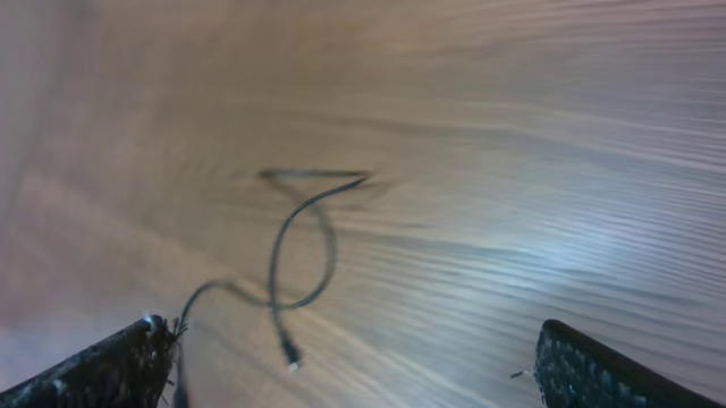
**How far from the camera would you say point (593, 321) is? Answer in a sentence.**
Seen from the camera, point (593, 321) lies at a depth of 0.268 metres.

**What's the front-to-back distance from point (322, 253) to point (72, 110), relative to the camera? Answer in a sentence.**
Taking point (322, 253) as the reference, point (72, 110) is farther away by 0.371 metres.

**Estimate the camera's range to point (184, 135). Answer in a sentence.**
The range from the camera to point (184, 135) is 0.555 metres.

**what is distance between point (593, 321) and point (72, 110)
Answer in a sentence.**
The direct distance between point (593, 321) and point (72, 110) works out to 0.961 metres.

**does the camera sit more than 0.1 metres from point (699, 220)
Yes or no?**
yes

**Roughly how far is point (631, 67) from point (184, 135) in the actual scene? Answer in a sentence.**
The actual distance between point (631, 67) and point (184, 135) is close to 0.551 metres.

**What's the spatial distance between point (571, 196) and point (322, 253)? Answer in a sentence.**
The real-world distance between point (571, 196) and point (322, 253) is approximately 0.238 metres.

